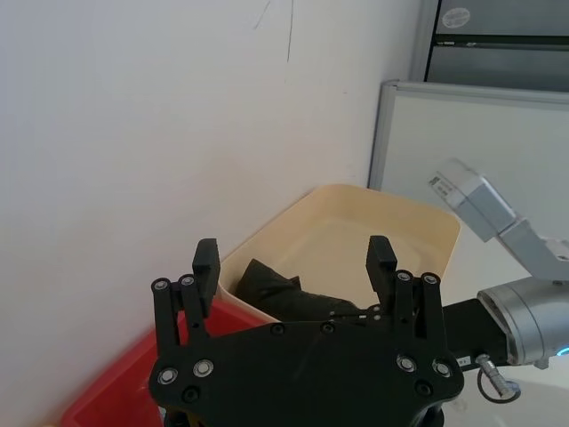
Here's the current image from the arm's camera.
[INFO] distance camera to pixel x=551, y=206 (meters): 0.767
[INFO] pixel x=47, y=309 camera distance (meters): 0.269
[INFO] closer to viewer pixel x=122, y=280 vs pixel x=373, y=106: pixel x=122, y=280
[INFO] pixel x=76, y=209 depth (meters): 0.269
